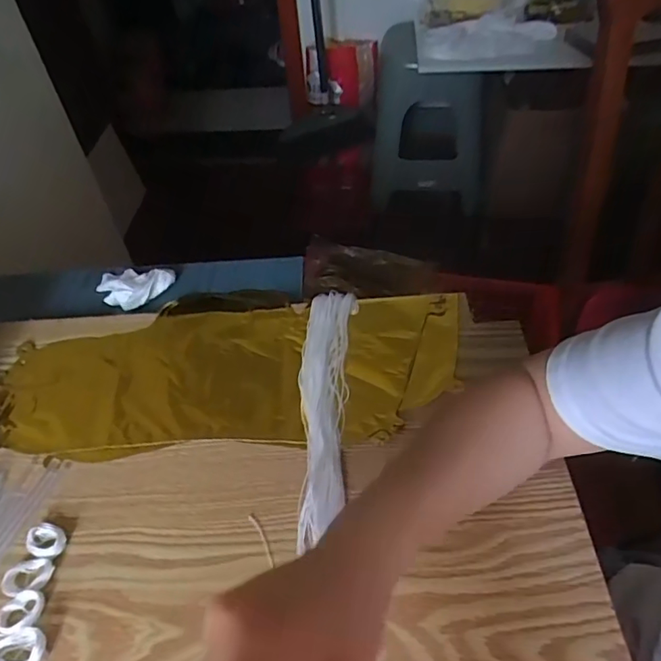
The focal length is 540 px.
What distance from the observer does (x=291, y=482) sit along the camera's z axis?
42.6cm

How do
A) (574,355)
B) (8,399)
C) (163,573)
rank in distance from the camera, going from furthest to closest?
(8,399), (163,573), (574,355)

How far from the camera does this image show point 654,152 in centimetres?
85.0

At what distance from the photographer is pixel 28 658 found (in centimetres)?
35.1

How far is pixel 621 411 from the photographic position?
317 mm

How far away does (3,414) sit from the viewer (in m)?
0.49

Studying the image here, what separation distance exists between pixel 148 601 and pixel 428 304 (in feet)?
1.16

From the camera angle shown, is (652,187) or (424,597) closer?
(424,597)

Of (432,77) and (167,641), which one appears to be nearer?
(167,641)

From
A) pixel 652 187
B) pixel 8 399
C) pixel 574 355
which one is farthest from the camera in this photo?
pixel 652 187

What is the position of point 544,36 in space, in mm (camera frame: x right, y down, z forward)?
(804, -1106, 2041)

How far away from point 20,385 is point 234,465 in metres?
0.23

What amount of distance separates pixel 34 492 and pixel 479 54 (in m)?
1.90

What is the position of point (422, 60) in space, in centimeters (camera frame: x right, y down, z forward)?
(31.6, -93.1, 187.2)

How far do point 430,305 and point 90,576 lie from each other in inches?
14.61

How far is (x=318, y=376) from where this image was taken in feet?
1.57

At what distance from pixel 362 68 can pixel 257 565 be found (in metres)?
1.94

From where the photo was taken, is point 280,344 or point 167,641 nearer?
point 167,641

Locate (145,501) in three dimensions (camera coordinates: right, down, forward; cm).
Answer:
(-14.4, 13.3, 42.4)

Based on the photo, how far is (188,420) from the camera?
0.47 metres

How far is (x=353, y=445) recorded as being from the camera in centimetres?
44.4

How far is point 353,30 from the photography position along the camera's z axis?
245.9cm

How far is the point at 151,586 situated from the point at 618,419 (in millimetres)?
327
